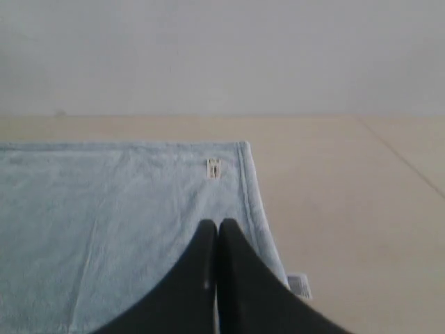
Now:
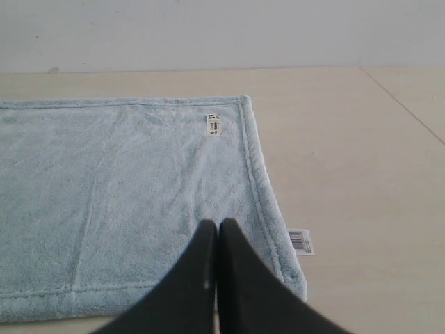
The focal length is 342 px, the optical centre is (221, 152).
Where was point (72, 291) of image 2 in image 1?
[69, 332]
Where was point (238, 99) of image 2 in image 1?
[237, 144]
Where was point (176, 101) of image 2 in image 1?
[178, 145]
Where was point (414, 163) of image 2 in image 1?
[408, 210]
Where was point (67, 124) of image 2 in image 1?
[70, 165]
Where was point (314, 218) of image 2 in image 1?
[312, 262]
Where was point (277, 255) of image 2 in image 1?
hidden
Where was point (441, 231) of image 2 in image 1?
[437, 278]
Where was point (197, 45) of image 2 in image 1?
[199, 94]
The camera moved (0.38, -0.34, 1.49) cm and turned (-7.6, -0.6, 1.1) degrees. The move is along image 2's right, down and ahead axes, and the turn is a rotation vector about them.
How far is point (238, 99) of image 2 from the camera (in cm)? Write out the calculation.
In image 1: (237, 144)
Lens distortion: small
With the camera's turn undone = (237, 144) rotated by (7.6, 0.6, -1.1) degrees = (240, 98)
Parallax in x = 240 - 238 = 2 px, too small to triangulate
Depth ≈ 55.2 cm
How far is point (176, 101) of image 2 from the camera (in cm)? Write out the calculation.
In image 1: (178, 145)
Lens distortion: small
With the camera's turn undone = (178, 145) rotated by (7.6, 0.6, -1.1) degrees = (181, 100)
Parallax in x = 181 - 176 = 5 px, too small to triangulate
Depth ≈ 53.8 cm
